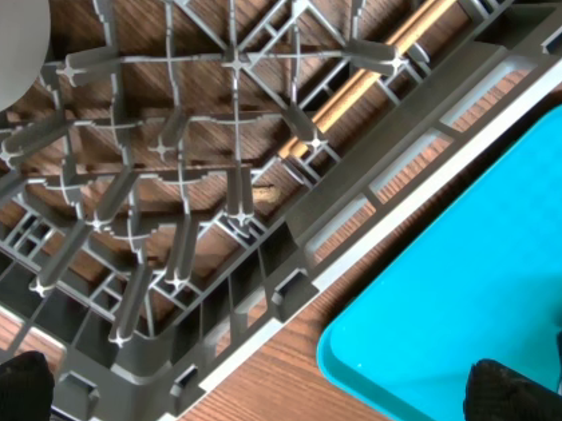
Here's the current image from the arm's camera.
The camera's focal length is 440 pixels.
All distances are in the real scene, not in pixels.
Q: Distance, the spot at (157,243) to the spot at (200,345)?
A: Roughly 9 centimetres.
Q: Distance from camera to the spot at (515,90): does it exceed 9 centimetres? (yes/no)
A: Yes.
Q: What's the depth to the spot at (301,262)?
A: Roughly 25 centimetres.
